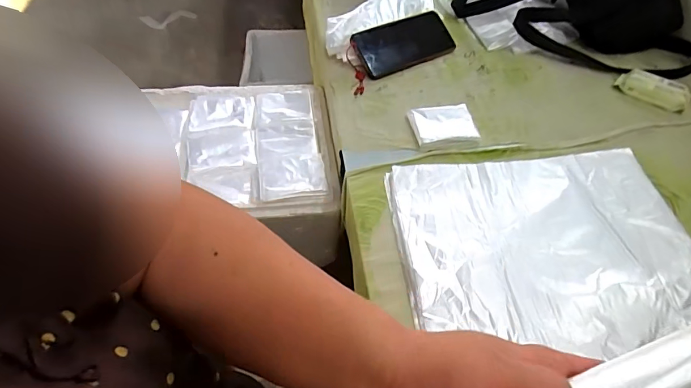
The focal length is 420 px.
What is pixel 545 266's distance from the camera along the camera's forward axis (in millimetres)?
424

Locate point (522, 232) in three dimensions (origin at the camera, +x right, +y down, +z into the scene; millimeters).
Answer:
(189, 41, 451)

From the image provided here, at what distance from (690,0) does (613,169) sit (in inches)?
14.45

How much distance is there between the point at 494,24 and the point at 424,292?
50.3 centimetres

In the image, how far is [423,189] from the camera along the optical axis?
48.6cm

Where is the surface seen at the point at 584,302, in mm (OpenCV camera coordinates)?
(226, 103, 401)

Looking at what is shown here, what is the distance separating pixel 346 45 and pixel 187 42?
1.334 m

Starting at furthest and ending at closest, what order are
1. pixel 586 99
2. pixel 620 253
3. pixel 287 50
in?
1. pixel 287 50
2. pixel 586 99
3. pixel 620 253

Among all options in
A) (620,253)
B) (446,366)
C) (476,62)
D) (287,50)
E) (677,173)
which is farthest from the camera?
(287,50)

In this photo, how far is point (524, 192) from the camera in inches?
19.07

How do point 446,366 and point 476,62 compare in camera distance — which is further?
point 476,62

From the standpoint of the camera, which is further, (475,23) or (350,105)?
(475,23)

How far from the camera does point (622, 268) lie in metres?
0.422

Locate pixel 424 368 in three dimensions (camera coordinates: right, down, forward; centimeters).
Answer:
(4.6, 10.0, 24.5)

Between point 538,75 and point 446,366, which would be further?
point 538,75

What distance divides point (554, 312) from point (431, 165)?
0.206 meters

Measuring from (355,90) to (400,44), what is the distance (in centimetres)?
11.3

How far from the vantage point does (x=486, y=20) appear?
0.704 meters

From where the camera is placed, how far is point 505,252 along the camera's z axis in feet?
1.431

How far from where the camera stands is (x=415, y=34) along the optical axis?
66.4 cm

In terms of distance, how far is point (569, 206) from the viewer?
1.551ft

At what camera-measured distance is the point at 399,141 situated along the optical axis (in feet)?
1.805

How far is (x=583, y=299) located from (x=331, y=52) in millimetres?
485
